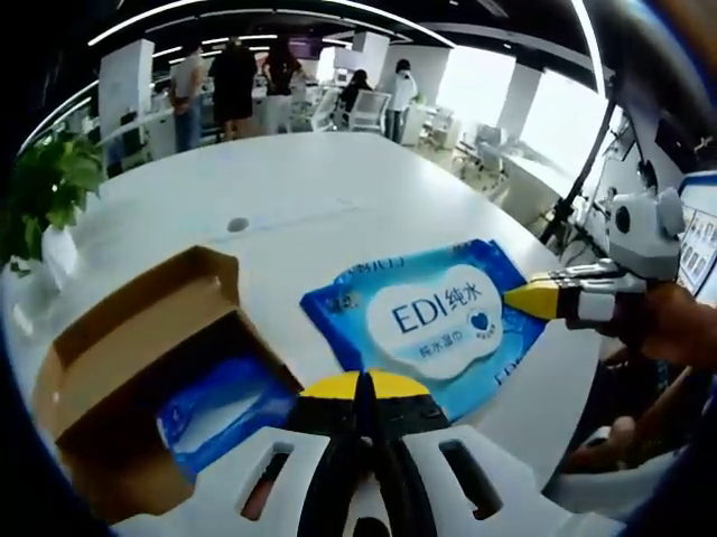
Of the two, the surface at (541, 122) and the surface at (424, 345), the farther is the surface at (541, 122).
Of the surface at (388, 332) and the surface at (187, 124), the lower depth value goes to the surface at (388, 332).
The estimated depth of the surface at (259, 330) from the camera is 0.24 metres.
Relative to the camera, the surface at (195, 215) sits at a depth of 0.36 metres.
